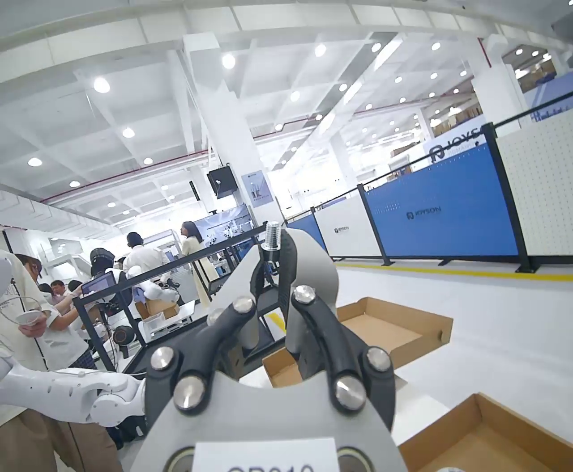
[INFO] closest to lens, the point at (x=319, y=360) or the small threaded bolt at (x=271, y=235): the point at (x=319, y=360)
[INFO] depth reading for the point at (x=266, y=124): 476cm
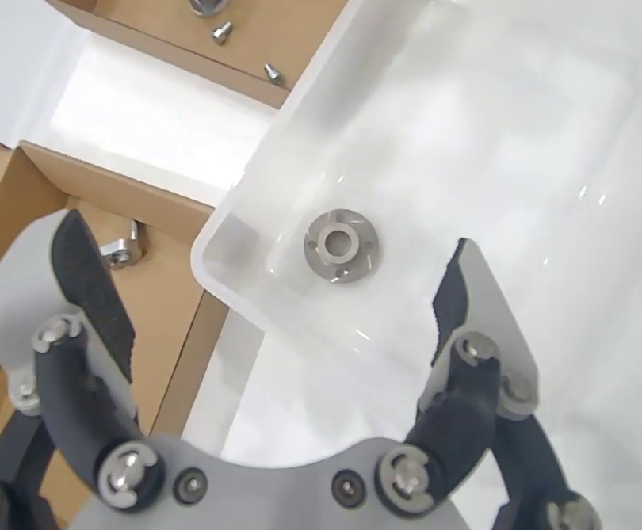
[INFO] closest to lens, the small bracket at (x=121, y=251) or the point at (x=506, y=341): the point at (x=506, y=341)
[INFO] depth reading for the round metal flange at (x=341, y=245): 28cm
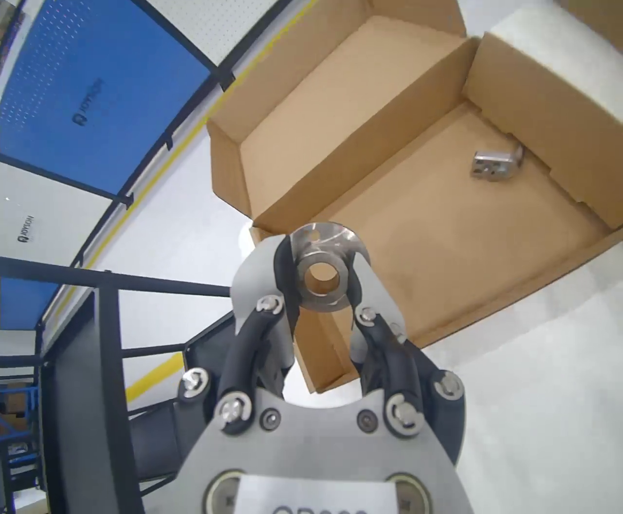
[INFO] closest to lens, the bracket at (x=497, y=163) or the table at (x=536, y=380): the table
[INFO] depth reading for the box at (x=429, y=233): 25cm
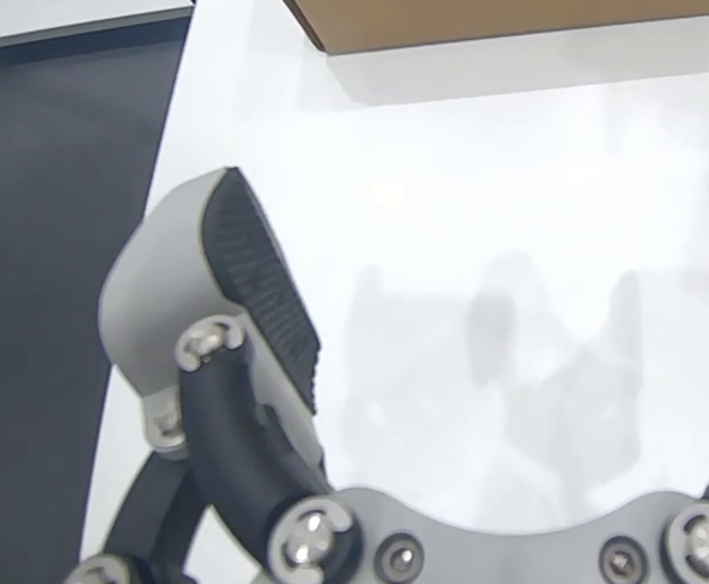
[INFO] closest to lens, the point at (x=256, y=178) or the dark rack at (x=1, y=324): the point at (x=256, y=178)
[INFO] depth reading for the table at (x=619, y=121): 23cm
